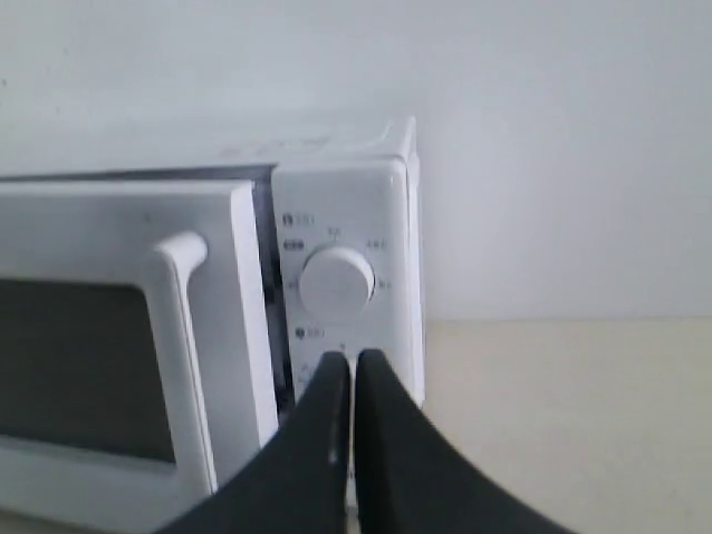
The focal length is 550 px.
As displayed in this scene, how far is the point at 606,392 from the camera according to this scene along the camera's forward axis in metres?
0.53

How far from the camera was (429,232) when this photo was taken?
0.65 metres

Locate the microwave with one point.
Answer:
[384, 183]

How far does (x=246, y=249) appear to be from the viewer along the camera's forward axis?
0.33 metres

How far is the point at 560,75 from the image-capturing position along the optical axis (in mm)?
562

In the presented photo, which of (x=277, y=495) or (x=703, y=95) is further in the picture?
(x=703, y=95)

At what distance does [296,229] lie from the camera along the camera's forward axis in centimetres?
33.4

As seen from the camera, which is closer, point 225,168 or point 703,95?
point 225,168

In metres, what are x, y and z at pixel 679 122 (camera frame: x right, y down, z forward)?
(0.330, -0.149, 0.563)

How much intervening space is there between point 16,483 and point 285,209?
317 mm

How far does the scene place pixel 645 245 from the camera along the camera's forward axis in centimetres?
61.8

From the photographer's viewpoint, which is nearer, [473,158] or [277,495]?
[277,495]

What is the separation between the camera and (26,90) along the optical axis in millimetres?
667

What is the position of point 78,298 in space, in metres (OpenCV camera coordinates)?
(-0.185, 0.021, 0.370)

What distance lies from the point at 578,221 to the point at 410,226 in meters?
0.34

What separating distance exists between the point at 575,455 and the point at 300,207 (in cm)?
30.8

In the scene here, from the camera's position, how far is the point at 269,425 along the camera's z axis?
37.6cm

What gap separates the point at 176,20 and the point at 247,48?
0.08 m
